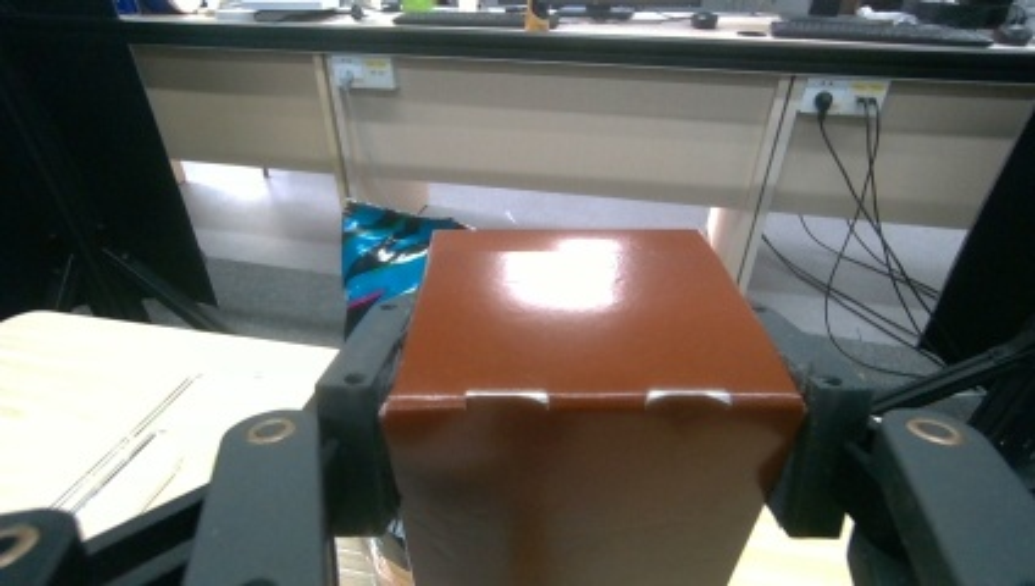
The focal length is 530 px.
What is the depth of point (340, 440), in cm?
7.4
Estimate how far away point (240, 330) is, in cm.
150.9
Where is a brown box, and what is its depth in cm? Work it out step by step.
Position in the image: (594, 408)
Endpoints: (384, 407), (801, 407)
Apparent size = 801 - 384 = 417 px
Real size: about 5.5 cm
Depth = focal length * real size / apparent size = 530 * 5.5 / 417 = 7.0 cm
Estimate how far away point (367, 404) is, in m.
0.071
